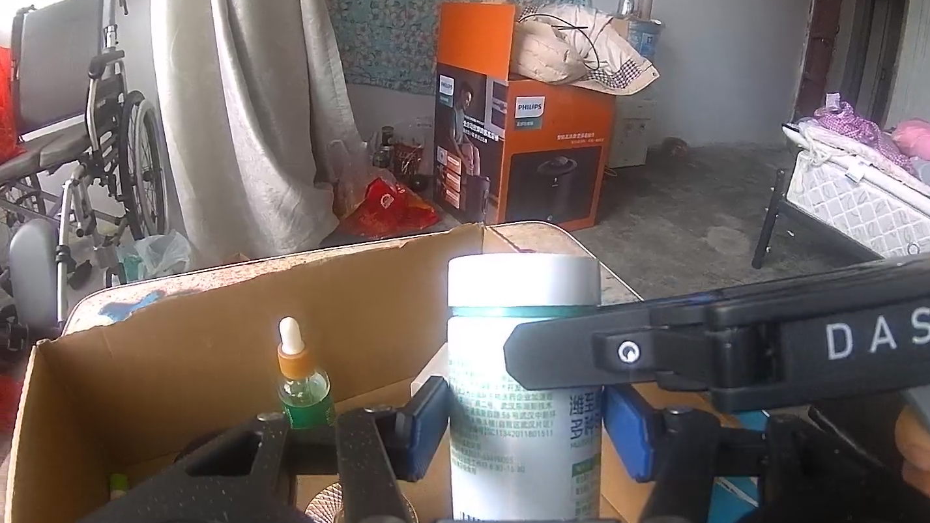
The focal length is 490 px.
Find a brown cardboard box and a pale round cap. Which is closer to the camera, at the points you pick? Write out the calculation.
Brown cardboard box: at (117, 397), depth ≈ 20.9 cm
Pale round cap: at (501, 279), depth ≈ 11.9 cm
Comparison: 11.9 < 20.9
Answer: pale round cap
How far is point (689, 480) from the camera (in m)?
0.07
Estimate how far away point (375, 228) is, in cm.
143.4
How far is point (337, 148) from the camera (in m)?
1.31
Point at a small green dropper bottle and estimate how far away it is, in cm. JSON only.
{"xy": [305, 397], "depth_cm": 25.4}
